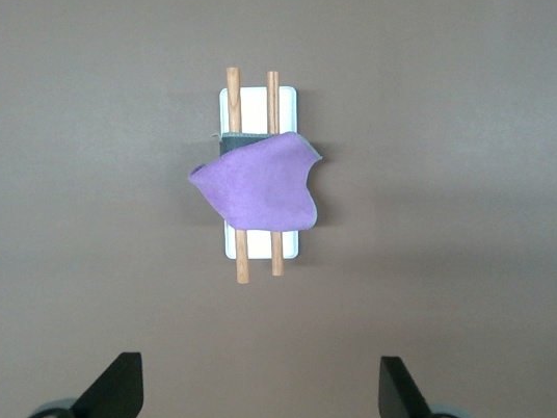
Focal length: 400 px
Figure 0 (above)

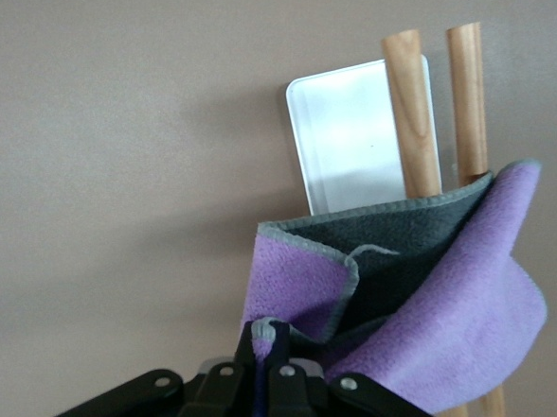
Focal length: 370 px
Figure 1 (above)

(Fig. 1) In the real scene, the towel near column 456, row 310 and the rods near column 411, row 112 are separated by 8.3 cm, point to point.
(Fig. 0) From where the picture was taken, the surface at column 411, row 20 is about 54.9 cm away.
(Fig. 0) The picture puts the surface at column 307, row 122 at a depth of 57.0 cm.
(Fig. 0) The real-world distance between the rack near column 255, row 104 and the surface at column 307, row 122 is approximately 7.6 cm.
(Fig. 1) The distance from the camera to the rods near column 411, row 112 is 15.2 cm.
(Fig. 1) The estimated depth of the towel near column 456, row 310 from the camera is 14.3 cm.
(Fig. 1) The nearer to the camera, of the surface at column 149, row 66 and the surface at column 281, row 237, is the surface at column 281, row 237.
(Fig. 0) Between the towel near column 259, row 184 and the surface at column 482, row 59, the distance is 36.3 cm.
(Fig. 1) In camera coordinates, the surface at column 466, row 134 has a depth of 18.3 cm.
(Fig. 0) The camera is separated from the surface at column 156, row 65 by 57.1 cm.
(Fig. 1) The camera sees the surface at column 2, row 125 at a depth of 25.9 cm.
